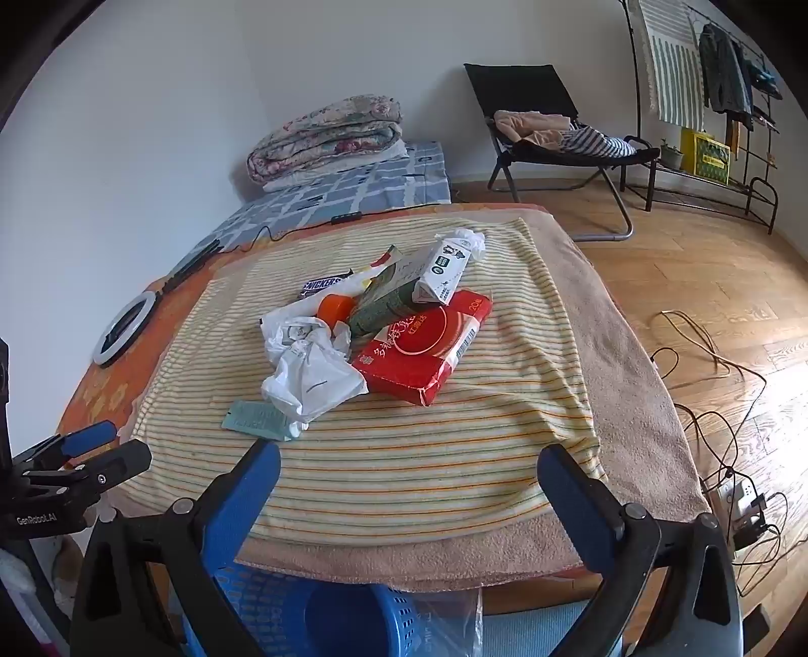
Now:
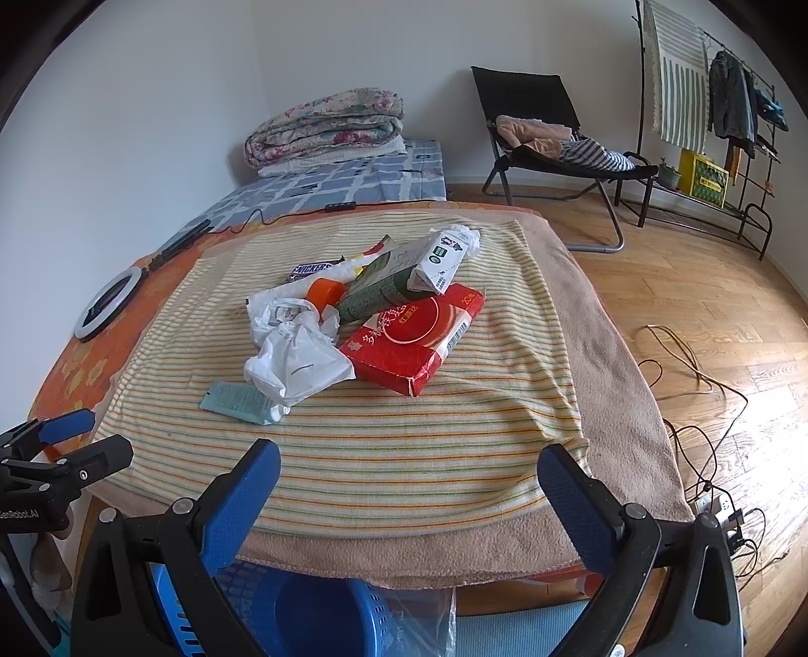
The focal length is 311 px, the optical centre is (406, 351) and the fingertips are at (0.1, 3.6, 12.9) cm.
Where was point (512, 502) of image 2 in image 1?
[526, 503]
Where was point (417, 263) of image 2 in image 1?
[420, 275]
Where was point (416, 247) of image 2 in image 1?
[419, 258]
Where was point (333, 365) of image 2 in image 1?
[346, 380]
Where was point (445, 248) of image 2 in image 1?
[447, 257]
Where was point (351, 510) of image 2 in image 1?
[372, 518]
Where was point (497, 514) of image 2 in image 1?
[512, 516]
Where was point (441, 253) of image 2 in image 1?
[444, 263]
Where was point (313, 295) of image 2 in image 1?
[323, 312]
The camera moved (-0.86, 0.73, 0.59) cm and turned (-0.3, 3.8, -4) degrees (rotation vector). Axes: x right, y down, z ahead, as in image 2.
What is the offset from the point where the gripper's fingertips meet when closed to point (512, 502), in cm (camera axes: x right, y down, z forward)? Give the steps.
Same point in image 1: (526, 503)
Lens distortion: too large to triangulate
Estimated depth ≈ 17.7 cm
Right of the camera ≈ 6.9 cm
Down from the camera ≈ 9.8 cm
Offset = (right, down, depth) - fingertips = (6.9, 9.8, 17.7) - (0.1, 3.6, 12.9) = (6.8, 6.2, 4.8) cm
Would closing now pinch that exact spot? no
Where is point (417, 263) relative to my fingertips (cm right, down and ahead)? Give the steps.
Same point in image 1: (420, 275)
Lens distortion: small
Corrected for the turn = (420, 275) rotated by (0.3, -3.8, 4) degrees = (405, 274)
Shift in x = 405 - 417 = -12 px
Pixels from centre = 405 - 406 = -1 px
Depth = (focal length · move right - pixels from centre · move ahead) / shift = (311 · (-0.86) - (-1) · 0.59) / (-12) = (-267.46 - (-0.59)) / (-12) = -266.87 / (-12) = 22.2 cm
Right of the camera ≈ 0.8 cm
Down from the camera ≈ -6.5 cm
Offset = (right, down, depth) - fingertips = (0.8, -6.5, 22.2) - (0.1, 3.6, 12.9) = (0.7, -10.1, 9.3) cm
Would closing now pinch that exact spot? no
